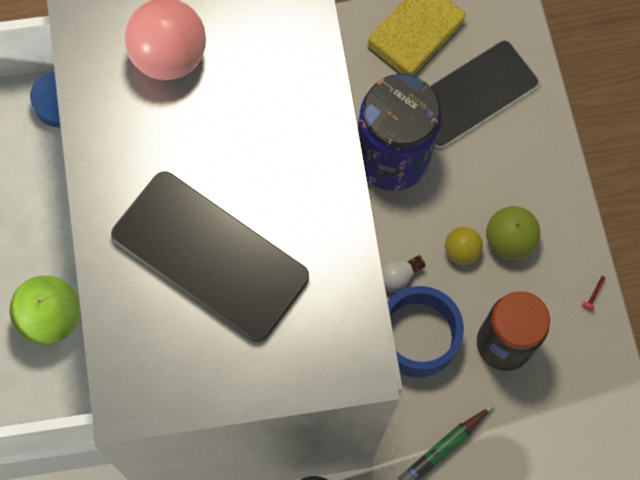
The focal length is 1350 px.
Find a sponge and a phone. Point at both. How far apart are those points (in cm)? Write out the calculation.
Sponge: at (415, 34), depth ≈ 158.3 cm
Phone: at (481, 90), depth ≈ 158.8 cm
Gap in the image plane ≈ 10.1 cm
Depth gap = 158.8 - 158.3 = 0.5 cm
Total distance = √(gap in the image plane² + depth gap²) = √(10.1² + 0.5²) = 10.1 cm
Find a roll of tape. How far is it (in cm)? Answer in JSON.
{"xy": [447, 312], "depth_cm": 149.0}
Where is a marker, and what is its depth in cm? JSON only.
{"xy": [443, 447], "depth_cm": 145.6}
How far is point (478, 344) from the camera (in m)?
1.489
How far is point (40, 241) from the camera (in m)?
1.230
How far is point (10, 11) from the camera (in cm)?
244.6
